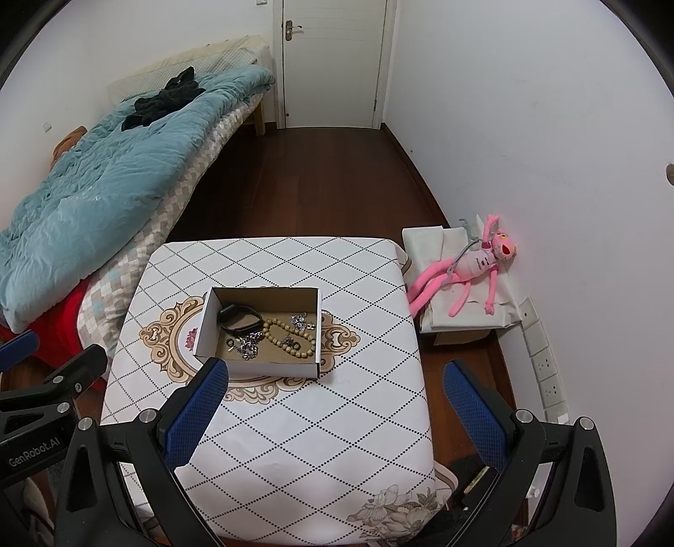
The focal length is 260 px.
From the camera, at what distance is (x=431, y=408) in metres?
0.77

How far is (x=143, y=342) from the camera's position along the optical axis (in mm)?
387

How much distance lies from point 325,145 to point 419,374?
188.3cm

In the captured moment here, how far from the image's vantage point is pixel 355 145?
1827 millimetres

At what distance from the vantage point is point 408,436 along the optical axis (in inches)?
12.99

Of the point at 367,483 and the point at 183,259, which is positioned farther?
the point at 183,259

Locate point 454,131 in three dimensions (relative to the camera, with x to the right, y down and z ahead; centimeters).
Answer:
(55.8, -72.5, 96.2)

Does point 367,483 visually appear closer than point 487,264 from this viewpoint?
Yes

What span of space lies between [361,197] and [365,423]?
4.214ft

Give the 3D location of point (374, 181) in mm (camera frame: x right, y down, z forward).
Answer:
(250, -658, 1521)

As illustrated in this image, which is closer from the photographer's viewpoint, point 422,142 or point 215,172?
point 422,142

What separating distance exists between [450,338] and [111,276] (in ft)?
3.26

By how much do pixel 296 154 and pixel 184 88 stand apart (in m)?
0.95

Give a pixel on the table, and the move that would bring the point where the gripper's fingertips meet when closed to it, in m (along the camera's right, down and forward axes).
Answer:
[295, 442], offset (-0.057, 0.187, 0.192)

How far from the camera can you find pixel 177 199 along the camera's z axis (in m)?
0.67

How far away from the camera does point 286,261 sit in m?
0.51

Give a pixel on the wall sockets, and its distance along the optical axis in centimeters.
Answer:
(544,362), 56.5 centimeters

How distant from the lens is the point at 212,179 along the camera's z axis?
58.28 inches

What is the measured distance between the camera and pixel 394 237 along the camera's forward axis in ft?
4.05
